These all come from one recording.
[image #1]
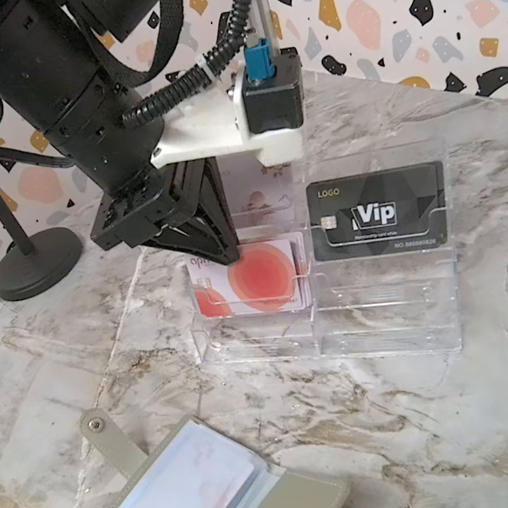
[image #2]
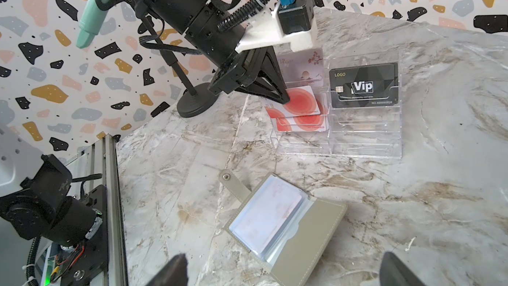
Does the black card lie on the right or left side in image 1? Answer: right
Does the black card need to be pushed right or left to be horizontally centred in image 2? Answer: left
